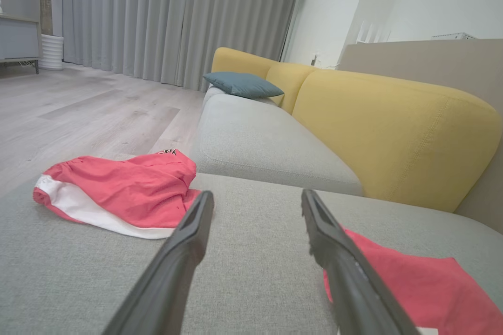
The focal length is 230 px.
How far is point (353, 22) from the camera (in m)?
1.639
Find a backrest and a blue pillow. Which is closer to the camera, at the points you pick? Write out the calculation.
Backrest: pixel (411, 131), depth ≈ 66.0 cm
Blue pillow: pixel (244, 85), depth ≈ 164.7 cm
Comparison: 66.0 < 164.7
Closer: backrest
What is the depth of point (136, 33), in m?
3.048
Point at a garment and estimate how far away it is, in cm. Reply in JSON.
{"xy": [130, 197], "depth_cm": 28.0}
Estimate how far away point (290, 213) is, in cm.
38.5
